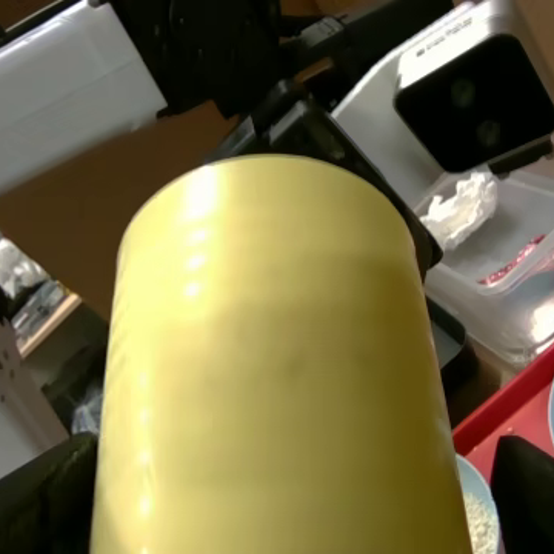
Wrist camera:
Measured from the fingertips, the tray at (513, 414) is 35.9 cm away.
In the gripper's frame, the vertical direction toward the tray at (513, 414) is down.
